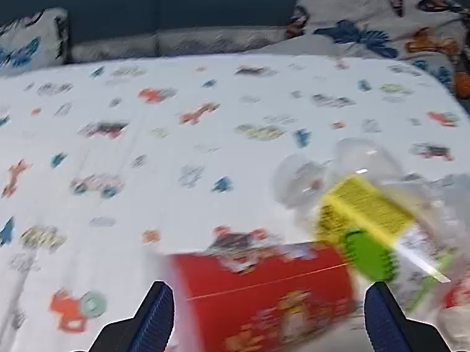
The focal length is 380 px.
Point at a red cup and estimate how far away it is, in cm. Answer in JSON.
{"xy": [268, 316], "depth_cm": 18.9}
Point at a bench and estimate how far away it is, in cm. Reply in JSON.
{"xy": [82, 5], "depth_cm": 103.9}
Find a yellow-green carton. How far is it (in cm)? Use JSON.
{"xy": [360, 224], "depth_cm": 25.6}
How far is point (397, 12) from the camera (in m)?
1.045
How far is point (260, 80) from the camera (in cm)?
48.2
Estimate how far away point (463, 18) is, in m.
1.092
